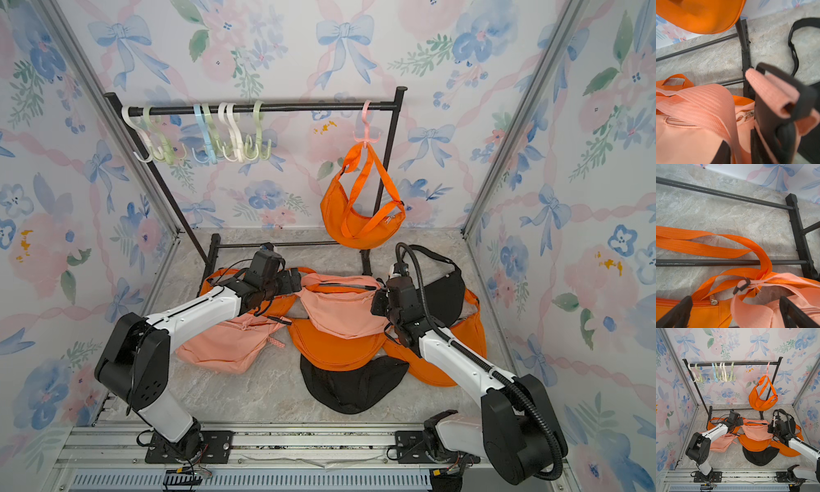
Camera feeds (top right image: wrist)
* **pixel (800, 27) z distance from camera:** 28.8 cm
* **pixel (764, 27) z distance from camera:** 34.9 cm
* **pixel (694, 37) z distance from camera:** 48.8 cm
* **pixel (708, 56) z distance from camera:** 38.1 cm
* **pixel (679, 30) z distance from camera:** 46.7 cm
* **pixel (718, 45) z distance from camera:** 39.0 cm
